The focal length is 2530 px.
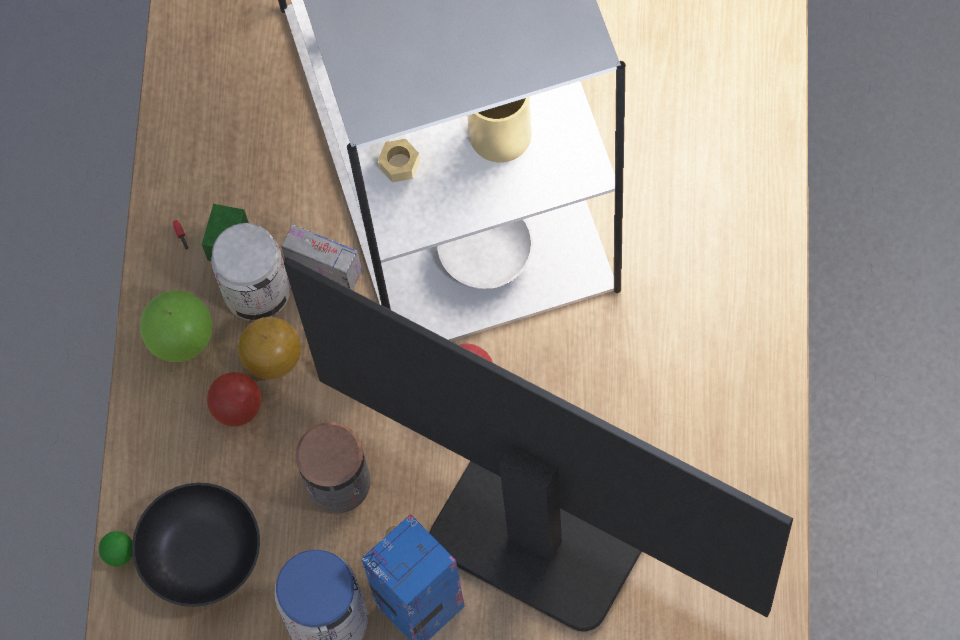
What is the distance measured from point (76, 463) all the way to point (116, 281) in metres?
0.295

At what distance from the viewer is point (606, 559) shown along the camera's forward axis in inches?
111.07

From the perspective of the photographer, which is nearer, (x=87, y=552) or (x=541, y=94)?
(x=541, y=94)

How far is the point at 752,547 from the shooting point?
2.470 m

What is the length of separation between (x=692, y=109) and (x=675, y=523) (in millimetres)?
673

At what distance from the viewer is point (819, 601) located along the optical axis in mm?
3636

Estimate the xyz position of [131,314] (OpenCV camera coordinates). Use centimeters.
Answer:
(-40.8, -0.6, 296.4)

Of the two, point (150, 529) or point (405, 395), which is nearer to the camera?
point (405, 395)

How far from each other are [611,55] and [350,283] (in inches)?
24.69

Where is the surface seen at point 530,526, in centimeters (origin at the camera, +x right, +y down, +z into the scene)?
(5.5, 22.3, 273.8)

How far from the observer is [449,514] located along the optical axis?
2848mm

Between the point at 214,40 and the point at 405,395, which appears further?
the point at 214,40

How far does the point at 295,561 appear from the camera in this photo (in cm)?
269.7

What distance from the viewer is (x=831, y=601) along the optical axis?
363.5cm

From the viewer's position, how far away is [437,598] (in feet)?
8.863

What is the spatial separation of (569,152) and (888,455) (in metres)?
1.195

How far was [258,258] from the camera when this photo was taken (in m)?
2.852
